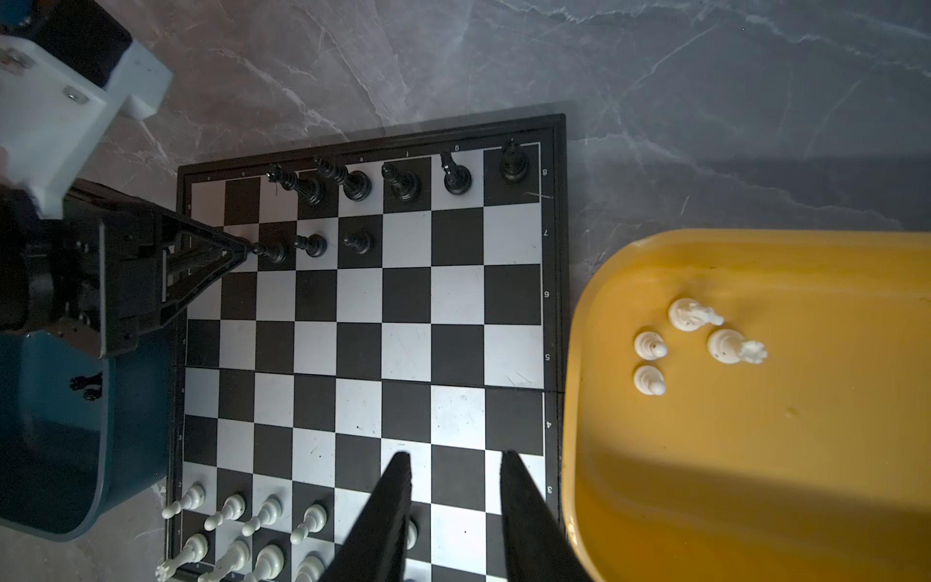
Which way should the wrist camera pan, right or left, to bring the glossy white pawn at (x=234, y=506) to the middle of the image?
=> Left
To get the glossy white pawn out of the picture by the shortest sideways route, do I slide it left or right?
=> Left
